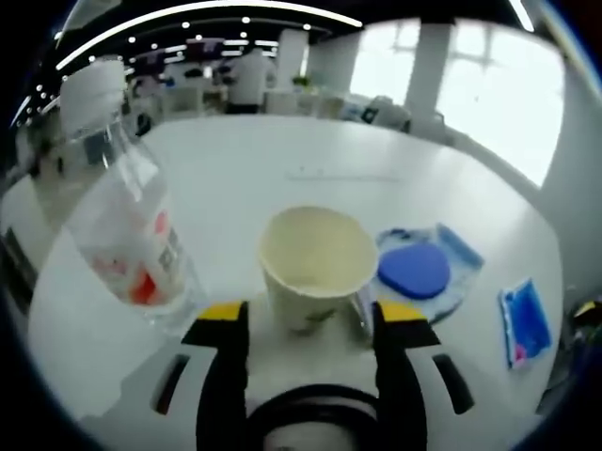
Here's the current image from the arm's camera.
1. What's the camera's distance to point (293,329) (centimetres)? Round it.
Looks like 14 centimetres.
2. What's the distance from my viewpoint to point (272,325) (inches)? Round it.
About 6 inches from the camera.
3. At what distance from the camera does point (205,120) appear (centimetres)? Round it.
The depth is 65 centimetres.
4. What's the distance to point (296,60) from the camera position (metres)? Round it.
Approximately 3.87 metres.
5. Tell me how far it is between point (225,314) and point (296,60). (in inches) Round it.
Just about 220 inches.
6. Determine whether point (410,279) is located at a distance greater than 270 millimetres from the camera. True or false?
False.
